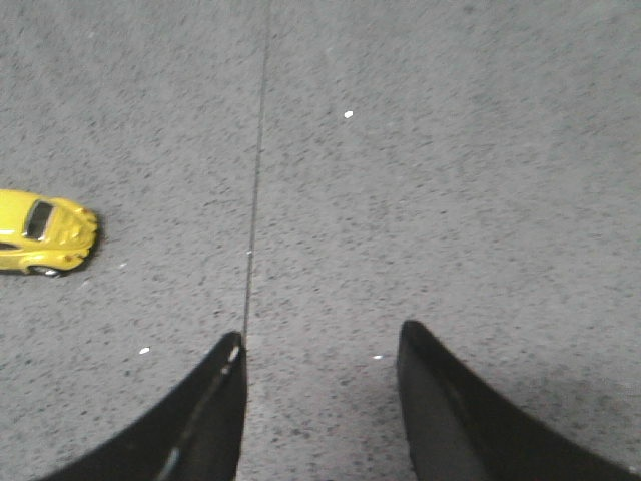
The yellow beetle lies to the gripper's left.
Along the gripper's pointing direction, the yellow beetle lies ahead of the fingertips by 171 mm.
